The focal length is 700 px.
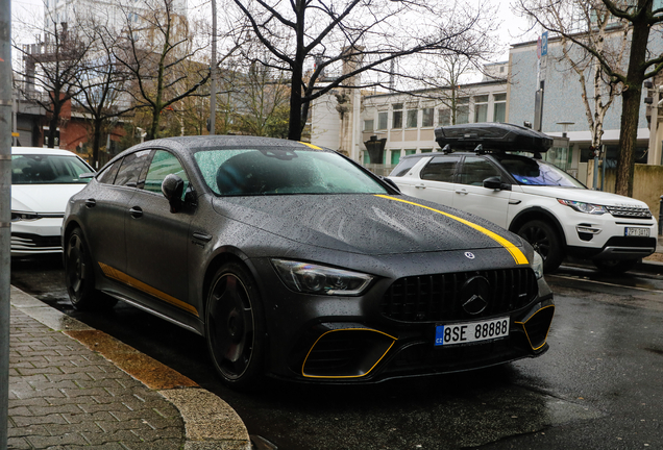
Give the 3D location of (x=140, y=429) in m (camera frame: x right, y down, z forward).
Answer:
(-0.86, 0.93, 3.16)

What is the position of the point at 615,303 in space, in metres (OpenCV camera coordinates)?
(3.01, 0.83, 7.42)

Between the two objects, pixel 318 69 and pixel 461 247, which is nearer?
pixel 461 247

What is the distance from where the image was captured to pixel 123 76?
29875mm

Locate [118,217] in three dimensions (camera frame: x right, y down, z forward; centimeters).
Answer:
(-168, -6, 550)

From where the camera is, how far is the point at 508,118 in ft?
148

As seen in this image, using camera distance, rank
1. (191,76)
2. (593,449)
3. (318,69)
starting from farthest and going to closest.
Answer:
(191,76), (318,69), (593,449)

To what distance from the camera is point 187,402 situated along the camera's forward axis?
3570 millimetres

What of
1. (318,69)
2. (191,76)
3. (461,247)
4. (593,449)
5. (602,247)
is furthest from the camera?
(191,76)

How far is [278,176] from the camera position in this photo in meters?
4.83

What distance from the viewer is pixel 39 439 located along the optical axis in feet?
9.87

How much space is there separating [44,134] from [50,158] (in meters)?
50.9

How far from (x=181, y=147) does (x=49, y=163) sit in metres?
6.05

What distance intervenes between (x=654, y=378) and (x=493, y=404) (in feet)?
4.33

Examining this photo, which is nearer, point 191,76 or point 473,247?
point 473,247

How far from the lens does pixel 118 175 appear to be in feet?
19.6

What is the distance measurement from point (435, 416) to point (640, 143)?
37509mm

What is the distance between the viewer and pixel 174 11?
31094mm

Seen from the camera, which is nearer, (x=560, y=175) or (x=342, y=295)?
(x=342, y=295)

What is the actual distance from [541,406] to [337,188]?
2000mm

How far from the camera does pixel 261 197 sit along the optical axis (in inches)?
176

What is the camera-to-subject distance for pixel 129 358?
174 inches

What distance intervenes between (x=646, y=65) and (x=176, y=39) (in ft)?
75.5
